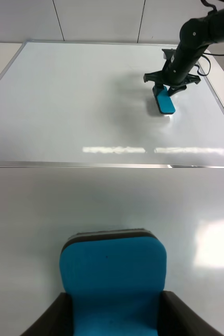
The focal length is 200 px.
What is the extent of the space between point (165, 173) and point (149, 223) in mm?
35

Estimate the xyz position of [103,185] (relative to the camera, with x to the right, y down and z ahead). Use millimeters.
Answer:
(-6, -46, 137)

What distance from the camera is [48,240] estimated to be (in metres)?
0.155

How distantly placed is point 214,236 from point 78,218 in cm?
10.6

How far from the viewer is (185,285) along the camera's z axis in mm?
164

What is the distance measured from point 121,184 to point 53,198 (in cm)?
5.0

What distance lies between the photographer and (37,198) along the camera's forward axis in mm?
142

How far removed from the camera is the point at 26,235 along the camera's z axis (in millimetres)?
155

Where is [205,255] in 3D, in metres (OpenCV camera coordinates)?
(0.073, 0.003, 0.156)

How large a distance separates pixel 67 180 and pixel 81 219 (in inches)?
1.14

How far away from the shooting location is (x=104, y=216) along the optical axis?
0.483 feet

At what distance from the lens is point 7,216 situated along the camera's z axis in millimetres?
150

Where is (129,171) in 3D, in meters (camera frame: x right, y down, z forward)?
(0.012, -0.054, 0.132)

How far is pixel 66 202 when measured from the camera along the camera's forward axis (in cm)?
14.3

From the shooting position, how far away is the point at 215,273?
0.162 meters

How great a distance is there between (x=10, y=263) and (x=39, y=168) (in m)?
0.082

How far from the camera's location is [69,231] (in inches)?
5.98

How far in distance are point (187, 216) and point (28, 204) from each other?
0.383 ft
